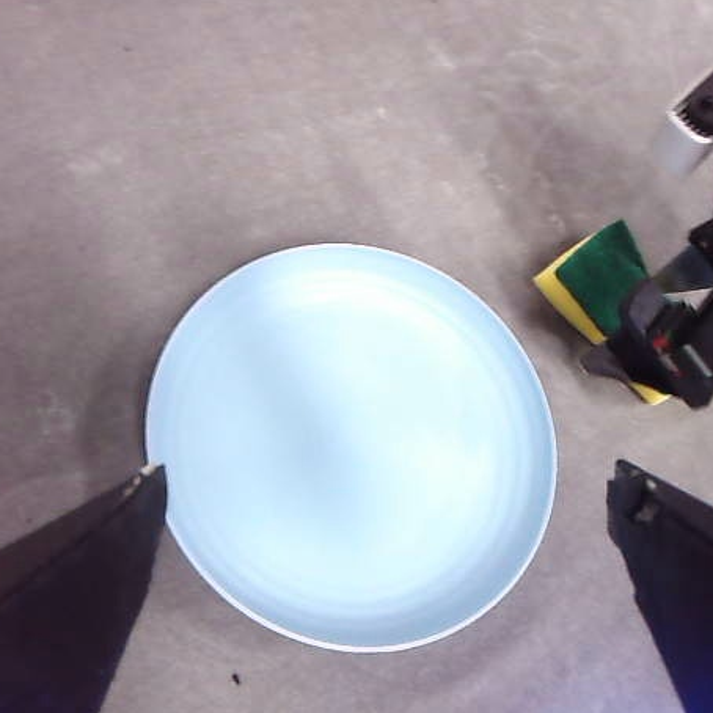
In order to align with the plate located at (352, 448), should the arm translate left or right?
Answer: left
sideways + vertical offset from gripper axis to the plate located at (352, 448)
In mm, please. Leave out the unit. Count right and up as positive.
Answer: [-18, -104]
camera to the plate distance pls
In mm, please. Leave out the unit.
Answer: 360
